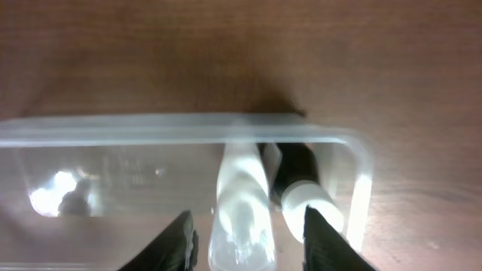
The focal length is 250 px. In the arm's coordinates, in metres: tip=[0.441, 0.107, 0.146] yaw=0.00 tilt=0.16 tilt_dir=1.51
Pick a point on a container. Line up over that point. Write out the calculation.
Container: at (106, 174)
Where the gripper would land: (238, 129)
Offset right in the image ~ -0.138 m
Offset up in the image ~ -0.050 m
Image right, in the arm's axes = (cos(yaw), sin(yaw)) = (cos(0.00), sin(0.00)) = (1.000, 0.000)
Image up, in the arm's axes = (-sin(yaw), cos(yaw)) = (0.000, 1.000)
Move = offset right * image right + offset up * image up = -0.138 * (1.000, 0.000) + (-0.050) * (0.000, 1.000) = (-0.138, -0.050) m
New position = tip + move = (0.441, 0.107) + (-0.138, -0.050) = (0.303, 0.057) m
Length of the move = sqrt((-0.138)**2 + (-0.050)**2) = 0.147 m
Lined up before the move (within 0.02 m)? 0.147 >= 0.02, so no
